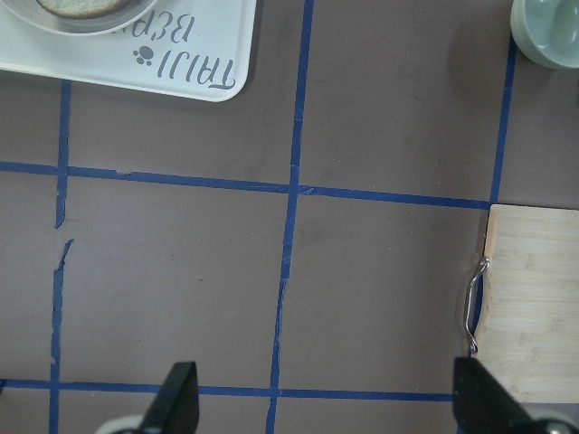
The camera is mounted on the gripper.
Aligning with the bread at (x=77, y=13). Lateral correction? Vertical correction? 0.225 metres to the left and 0.230 metres up
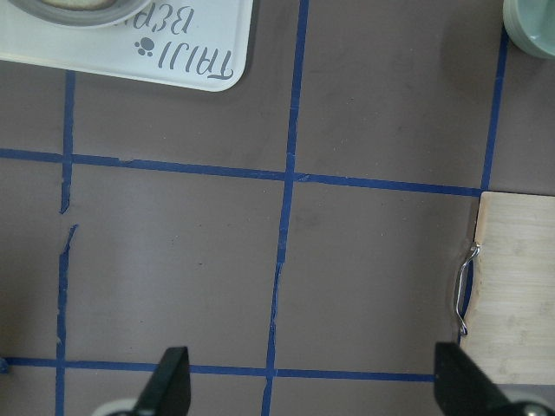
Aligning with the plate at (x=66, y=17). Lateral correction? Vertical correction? 0.233 metres to the left and 0.225 metres up
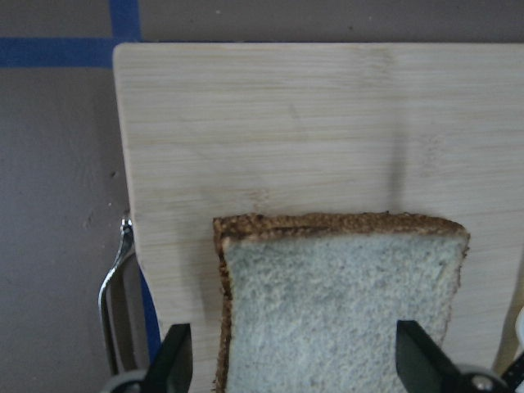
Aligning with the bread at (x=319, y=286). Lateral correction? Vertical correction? 0.011 metres to the right and 0.021 metres up
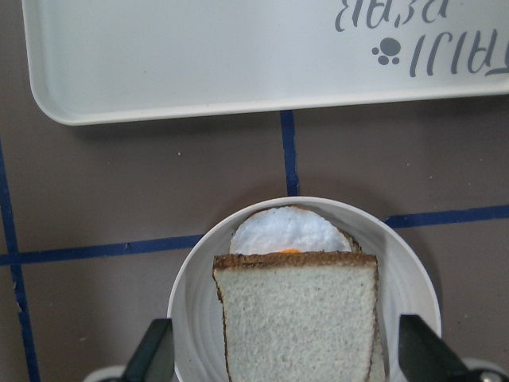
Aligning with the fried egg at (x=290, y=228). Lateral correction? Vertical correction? 0.013 metres to the right and 0.019 metres up
